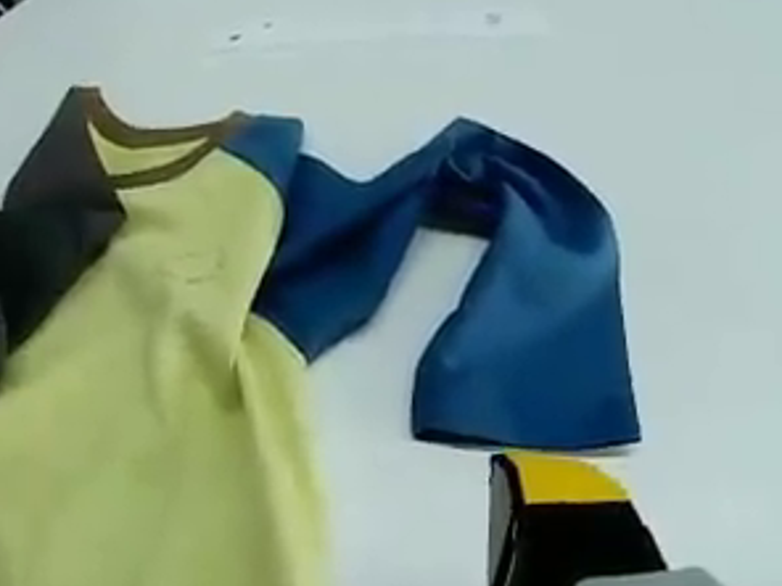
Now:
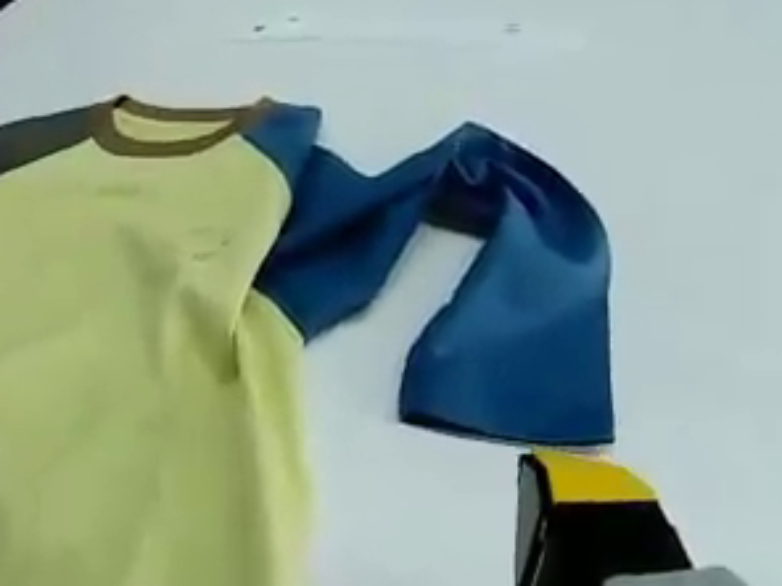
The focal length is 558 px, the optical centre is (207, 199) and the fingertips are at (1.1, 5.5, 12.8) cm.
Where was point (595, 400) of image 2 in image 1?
[616, 401]
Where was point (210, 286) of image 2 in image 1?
[207, 310]
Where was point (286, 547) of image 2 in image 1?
[305, 579]
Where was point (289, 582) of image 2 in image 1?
out of view
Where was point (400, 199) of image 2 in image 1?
[396, 203]
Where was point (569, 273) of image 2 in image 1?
[576, 267]
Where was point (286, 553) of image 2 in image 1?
[305, 584]
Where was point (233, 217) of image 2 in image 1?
[226, 236]
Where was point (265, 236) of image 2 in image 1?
[261, 253]
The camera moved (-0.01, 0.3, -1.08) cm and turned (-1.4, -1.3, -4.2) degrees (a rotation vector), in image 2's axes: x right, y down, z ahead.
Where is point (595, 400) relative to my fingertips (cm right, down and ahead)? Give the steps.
In image 1: (616, 401)
Lens distortion: too large to triangulate
Estimated depth ≈ 16.9 cm
Right of the camera ≈ 15.1 cm
Down from the camera ≈ 7.9 cm
Offset = (right, down, depth) − fingertips = (15.1, 7.9, 16.9) − (1.1, 5.5, 12.8) = (14.0, 2.4, 4.1) cm
Is that point where the fingertips would close? no
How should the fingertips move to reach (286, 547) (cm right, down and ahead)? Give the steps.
In image 1: (305, 579)
Lens distortion: too large to triangulate
Estimated depth ≈ 15.6 cm
Right of the camera ≈ 2.6 cm
Down from the camera ≈ 11.4 cm
Offset = (right, down, depth) − fingertips = (2.6, 11.4, 15.6) − (1.1, 5.5, 12.8) = (1.5, 5.9, 2.8) cm
Is that point where the fingertips would close? no
